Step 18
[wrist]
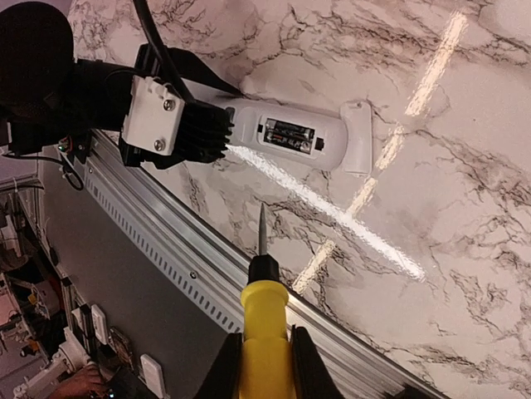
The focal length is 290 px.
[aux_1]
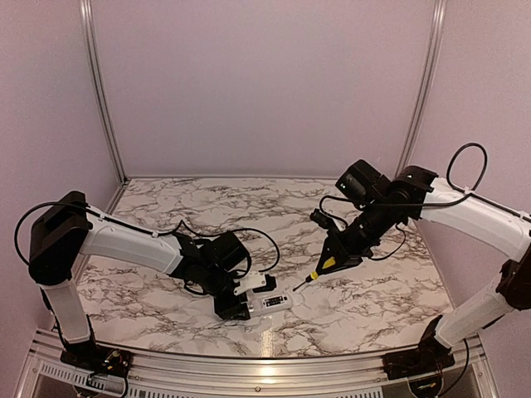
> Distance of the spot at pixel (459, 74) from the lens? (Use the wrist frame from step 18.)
around 17.1 cm
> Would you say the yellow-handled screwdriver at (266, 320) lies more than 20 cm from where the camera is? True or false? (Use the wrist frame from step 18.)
false
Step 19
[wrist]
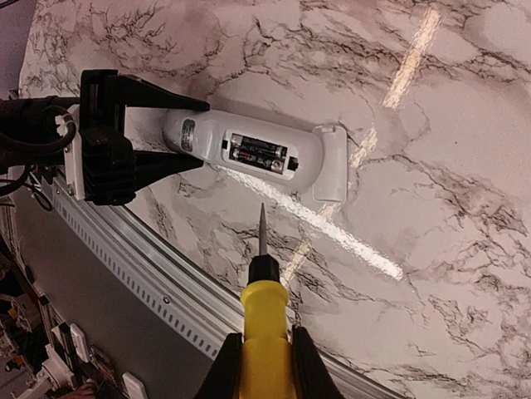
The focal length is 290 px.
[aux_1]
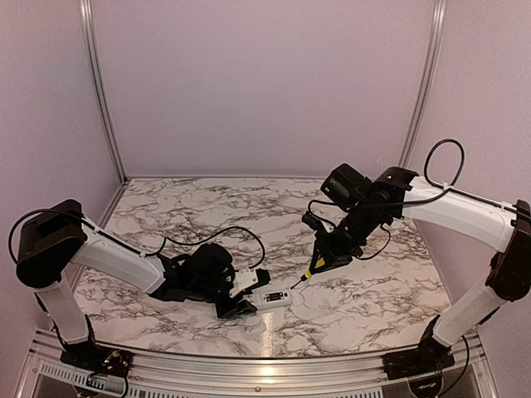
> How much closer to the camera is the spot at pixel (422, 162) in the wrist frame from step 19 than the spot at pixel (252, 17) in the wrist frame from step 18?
5.9 cm
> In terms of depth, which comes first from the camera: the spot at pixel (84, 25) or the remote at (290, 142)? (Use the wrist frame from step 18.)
the remote at (290, 142)
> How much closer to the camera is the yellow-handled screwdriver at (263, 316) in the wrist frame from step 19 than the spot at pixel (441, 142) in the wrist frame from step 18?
10.1 cm
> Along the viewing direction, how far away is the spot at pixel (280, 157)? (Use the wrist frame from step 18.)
around 26.8 cm
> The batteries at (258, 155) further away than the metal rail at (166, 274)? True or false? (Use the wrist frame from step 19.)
false
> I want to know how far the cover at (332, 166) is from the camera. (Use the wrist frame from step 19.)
around 21.6 cm
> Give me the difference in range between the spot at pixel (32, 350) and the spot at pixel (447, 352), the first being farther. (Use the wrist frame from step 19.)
around 179.9 cm
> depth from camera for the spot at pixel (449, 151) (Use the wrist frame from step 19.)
around 17.6 cm
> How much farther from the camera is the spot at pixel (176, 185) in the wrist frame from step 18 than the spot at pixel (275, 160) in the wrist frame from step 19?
13.5 cm
